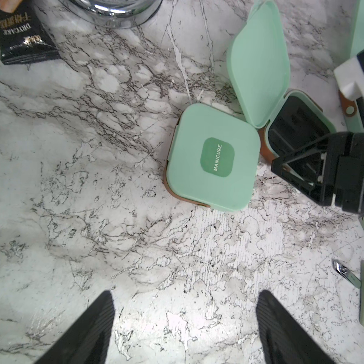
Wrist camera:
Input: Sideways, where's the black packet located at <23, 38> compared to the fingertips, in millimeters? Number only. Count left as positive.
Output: +157
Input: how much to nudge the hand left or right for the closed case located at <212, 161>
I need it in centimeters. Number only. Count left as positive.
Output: -3.6
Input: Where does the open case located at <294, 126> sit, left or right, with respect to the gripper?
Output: right
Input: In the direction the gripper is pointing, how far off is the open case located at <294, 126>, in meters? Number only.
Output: 0.214
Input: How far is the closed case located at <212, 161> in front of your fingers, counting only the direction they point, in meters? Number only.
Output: 0.153
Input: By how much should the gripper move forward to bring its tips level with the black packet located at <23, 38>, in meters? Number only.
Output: 0.180
